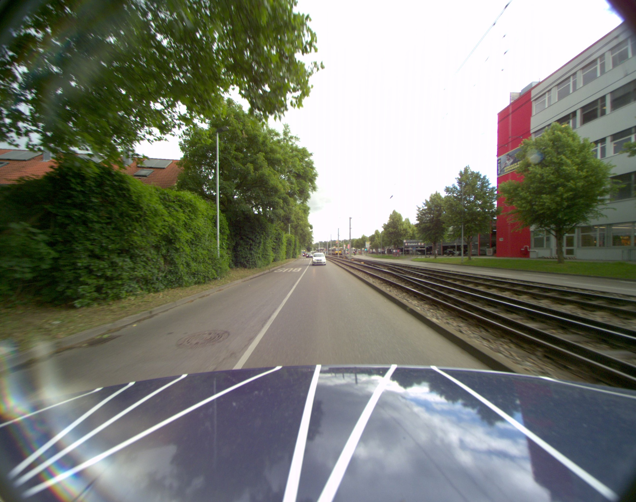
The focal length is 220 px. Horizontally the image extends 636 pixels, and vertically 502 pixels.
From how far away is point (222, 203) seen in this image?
1653 cm

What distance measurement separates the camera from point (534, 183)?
65.2 ft

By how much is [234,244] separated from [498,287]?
1639cm

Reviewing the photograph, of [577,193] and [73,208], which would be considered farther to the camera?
[577,193]

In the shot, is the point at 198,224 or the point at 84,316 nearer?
the point at 84,316

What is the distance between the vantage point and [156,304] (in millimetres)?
6819

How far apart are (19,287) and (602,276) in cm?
2870

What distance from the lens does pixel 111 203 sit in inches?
239

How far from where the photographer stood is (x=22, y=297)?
5.91 meters

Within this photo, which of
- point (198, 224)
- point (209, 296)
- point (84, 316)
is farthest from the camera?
point (198, 224)

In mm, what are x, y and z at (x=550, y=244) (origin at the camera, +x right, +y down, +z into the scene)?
(28295, -1087, 27337)

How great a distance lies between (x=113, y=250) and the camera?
245 inches

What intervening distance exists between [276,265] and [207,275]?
14.8 m

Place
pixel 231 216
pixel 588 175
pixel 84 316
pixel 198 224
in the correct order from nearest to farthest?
pixel 84 316, pixel 198 224, pixel 231 216, pixel 588 175

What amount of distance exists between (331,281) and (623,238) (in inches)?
1157

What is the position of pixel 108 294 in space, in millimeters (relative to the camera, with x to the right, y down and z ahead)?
(-5899, 1131, 6255)

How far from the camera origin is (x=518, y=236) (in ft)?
102

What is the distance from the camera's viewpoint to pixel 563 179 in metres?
17.7

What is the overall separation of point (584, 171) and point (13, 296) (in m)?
31.4

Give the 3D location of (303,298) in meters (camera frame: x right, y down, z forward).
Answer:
(-0.58, 1.65, 8.24)

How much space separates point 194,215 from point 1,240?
4839 millimetres

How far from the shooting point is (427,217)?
130 ft
